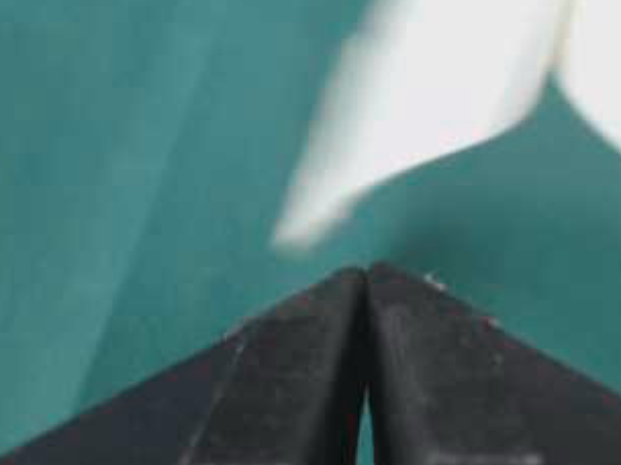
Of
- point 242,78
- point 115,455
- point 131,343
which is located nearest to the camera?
point 115,455

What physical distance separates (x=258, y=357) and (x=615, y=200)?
0.929 ft

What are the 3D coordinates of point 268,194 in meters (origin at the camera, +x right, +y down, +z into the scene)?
(-0.011, -0.010, 0.363)

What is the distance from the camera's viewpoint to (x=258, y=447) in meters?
0.088

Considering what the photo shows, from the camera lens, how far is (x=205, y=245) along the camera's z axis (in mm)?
349

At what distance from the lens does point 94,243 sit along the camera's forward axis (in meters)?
0.345

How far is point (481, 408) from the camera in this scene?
0.095m

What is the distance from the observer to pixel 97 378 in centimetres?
31.9

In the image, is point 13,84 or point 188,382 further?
point 13,84

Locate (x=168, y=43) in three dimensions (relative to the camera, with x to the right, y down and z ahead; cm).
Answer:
(-4.2, -5.6, 39.6)

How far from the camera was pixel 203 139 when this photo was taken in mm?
373

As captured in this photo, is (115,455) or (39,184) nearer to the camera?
(115,455)

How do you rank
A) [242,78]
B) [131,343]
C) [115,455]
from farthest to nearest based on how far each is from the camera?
[242,78], [131,343], [115,455]

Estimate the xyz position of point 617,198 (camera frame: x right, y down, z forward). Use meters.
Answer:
(0.089, -0.010, 0.381)

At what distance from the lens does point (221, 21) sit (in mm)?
405

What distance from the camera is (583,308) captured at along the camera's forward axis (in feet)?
1.155

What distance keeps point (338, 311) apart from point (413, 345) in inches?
0.73

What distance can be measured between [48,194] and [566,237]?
0.142m

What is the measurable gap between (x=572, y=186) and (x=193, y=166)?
0.109m

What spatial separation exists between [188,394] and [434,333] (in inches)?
1.03

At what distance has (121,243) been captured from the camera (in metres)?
0.346

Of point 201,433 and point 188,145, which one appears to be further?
point 188,145

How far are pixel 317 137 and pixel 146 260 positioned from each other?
6.6 centimetres
